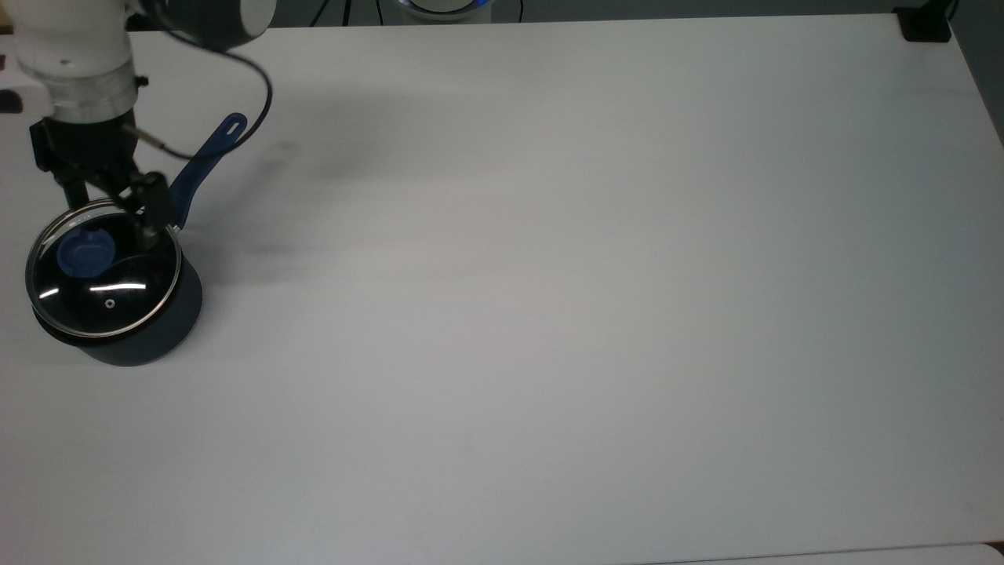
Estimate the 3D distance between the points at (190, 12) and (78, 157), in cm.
17.6
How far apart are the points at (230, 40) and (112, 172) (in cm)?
18.2
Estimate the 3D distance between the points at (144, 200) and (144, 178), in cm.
2.1
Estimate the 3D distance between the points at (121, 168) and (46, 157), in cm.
10.4
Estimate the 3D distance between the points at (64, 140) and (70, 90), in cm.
6.6
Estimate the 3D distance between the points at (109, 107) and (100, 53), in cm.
5.0
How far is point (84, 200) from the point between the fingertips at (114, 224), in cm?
4.3
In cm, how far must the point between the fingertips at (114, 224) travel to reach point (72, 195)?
4.8
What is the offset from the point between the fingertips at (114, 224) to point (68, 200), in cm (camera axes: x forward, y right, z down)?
-1.5, -3.9, -2.3
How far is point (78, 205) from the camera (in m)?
0.745
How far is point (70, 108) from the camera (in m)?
0.582
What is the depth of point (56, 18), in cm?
52.2
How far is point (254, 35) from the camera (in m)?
0.610
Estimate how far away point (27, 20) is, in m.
0.522
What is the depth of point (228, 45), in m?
0.608
